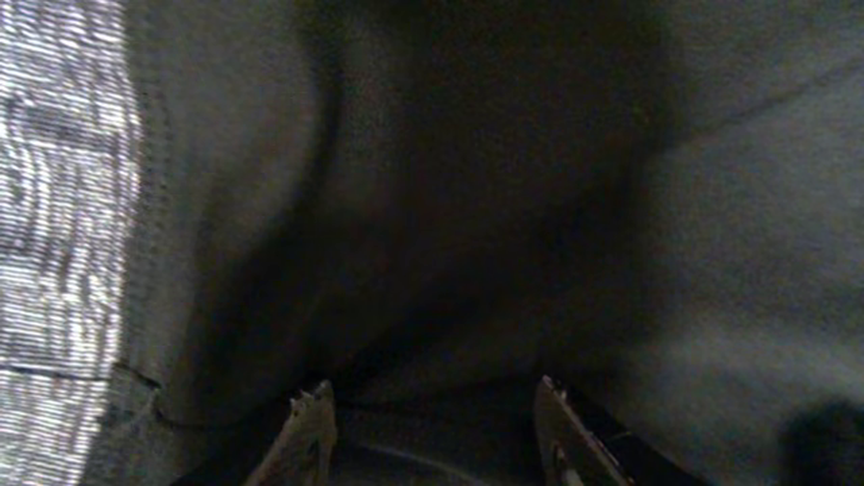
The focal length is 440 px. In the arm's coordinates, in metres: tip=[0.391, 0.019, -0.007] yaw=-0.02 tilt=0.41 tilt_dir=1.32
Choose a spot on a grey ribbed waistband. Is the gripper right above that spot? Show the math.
Grey ribbed waistband: at (61, 203)
Where the gripper would land: (430, 395)
Offset right in the picture ≈ -0.076 m
Offset up in the picture ≈ 0.042 m
Picture right, in the arm's axes = (cos(yaw), sin(yaw)) = (cos(-0.02), sin(-0.02)) = (1.000, -0.020)
Picture up, in the arm's axes = (-sin(yaw), cos(yaw)) = (0.020, 1.000)
Move = offset right × picture right + offset up × picture up = -0.076 × (1.000, -0.020) + 0.042 × (0.020, 1.000) = (-0.075, 0.044) m
New position = tip + move = (0.391, 0.019) + (-0.075, 0.044) = (0.316, 0.063) m
Length of the move = √((-0.075)² + 0.044²) = 0.087 m
Lined up (within 0.02 m)? 0.087 ≥ 0.02, so no
